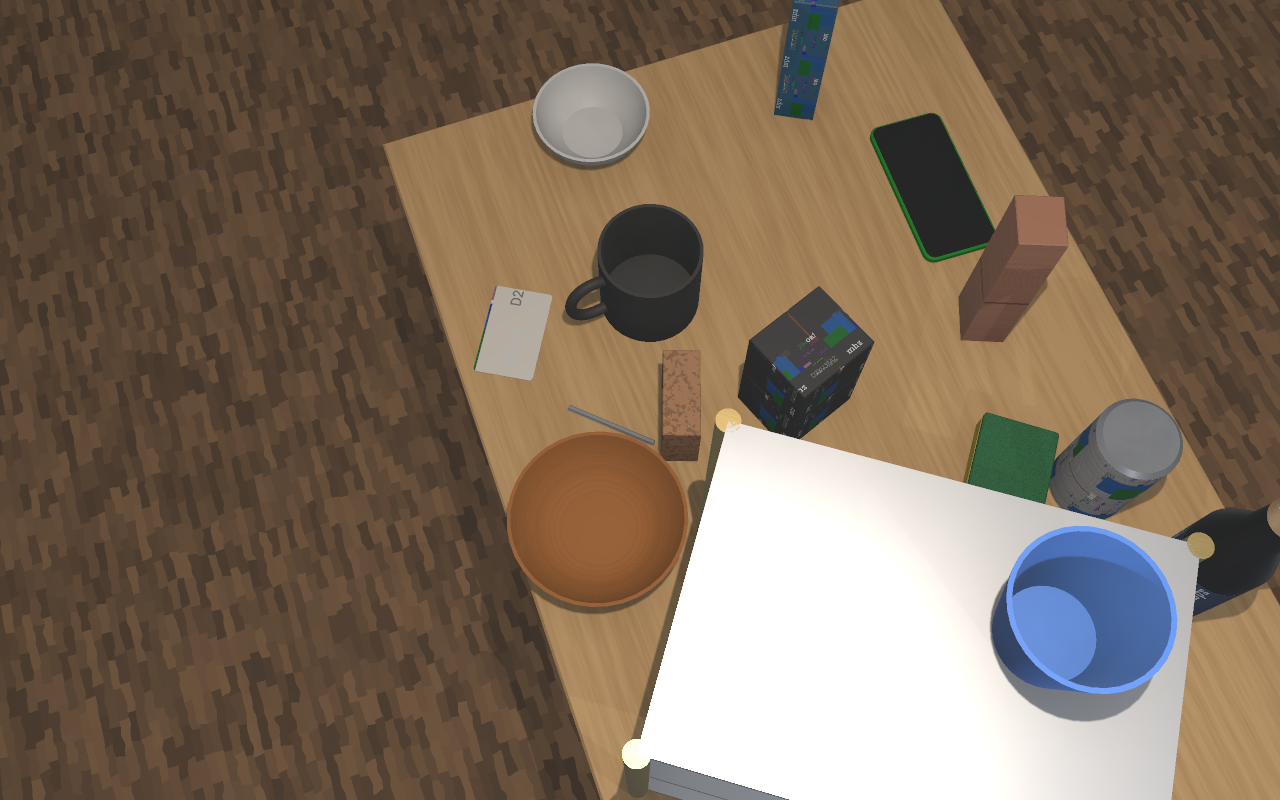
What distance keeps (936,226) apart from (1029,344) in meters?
0.138

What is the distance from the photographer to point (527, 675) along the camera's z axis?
5.634 ft

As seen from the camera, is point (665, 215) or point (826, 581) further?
point (665, 215)

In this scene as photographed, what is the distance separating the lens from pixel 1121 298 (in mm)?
1937

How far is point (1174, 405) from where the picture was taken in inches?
73.57

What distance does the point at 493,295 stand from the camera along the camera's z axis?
3.573 ft

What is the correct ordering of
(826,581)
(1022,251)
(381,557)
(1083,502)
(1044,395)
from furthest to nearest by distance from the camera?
(381,557), (1044,395), (1083,502), (1022,251), (826,581)

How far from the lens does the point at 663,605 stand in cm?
98.6

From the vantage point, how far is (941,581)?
2.315 ft

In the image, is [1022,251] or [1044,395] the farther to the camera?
[1044,395]

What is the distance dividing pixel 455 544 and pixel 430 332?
0.354 metres

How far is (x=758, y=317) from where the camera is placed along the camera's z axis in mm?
1082

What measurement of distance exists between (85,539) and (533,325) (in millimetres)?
1061

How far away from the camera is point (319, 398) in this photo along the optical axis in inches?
73.79

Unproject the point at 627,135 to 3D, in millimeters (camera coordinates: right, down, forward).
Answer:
(-12, -253, 1143)

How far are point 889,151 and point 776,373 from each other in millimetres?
321

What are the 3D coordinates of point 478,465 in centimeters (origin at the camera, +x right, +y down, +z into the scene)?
(-24.8, 10.0, 183.3)
